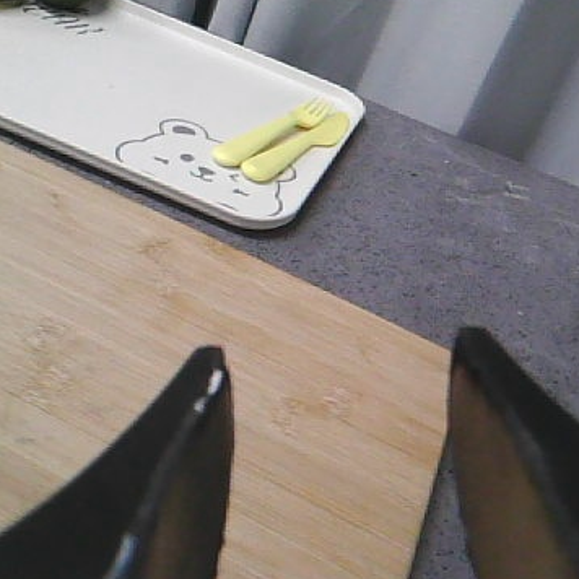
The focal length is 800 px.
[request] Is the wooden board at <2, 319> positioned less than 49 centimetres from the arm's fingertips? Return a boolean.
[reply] True
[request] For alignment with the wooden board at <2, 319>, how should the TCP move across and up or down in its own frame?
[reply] 14.5 centimetres to the left / 10.6 centimetres down
